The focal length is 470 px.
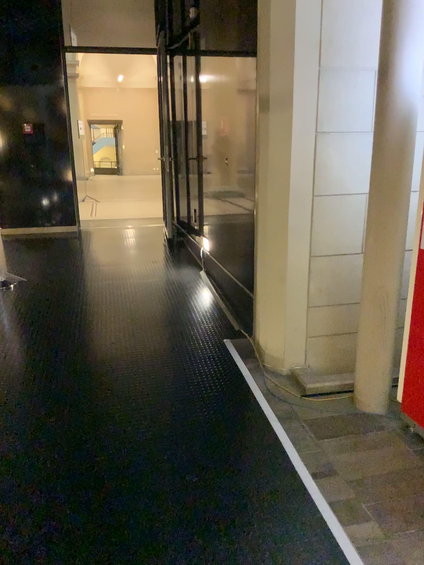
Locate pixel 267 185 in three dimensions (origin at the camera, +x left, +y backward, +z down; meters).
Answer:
(-0.37, -3.07, -0.59)

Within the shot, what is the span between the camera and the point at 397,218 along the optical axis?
2484mm

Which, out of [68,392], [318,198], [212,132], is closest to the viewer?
[68,392]

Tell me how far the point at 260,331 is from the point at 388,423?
1.06 metres

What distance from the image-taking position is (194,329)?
3.71 meters

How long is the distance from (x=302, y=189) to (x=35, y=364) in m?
2.13

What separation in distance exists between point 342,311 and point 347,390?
564 millimetres

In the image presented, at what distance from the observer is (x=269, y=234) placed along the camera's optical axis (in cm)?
312

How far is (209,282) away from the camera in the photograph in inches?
185

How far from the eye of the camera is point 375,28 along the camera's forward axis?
9.45 feet

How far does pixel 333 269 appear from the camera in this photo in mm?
3227

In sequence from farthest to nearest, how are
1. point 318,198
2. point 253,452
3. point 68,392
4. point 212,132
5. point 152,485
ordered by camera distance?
point 212,132 > point 318,198 > point 68,392 > point 253,452 > point 152,485

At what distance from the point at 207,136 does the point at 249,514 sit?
10.3 feet

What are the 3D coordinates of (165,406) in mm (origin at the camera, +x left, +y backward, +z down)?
(265, -2729, 756)

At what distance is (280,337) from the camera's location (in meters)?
3.26

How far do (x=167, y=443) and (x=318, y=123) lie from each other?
2.09 metres

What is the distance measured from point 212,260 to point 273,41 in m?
2.35

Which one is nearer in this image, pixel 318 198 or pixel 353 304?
pixel 318 198

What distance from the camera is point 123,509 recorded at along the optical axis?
2.01m

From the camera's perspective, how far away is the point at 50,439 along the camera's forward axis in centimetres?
243

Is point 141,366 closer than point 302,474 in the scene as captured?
No

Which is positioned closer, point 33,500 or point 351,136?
point 33,500

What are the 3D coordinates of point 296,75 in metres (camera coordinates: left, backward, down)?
(-0.51, -2.83, -1.21)
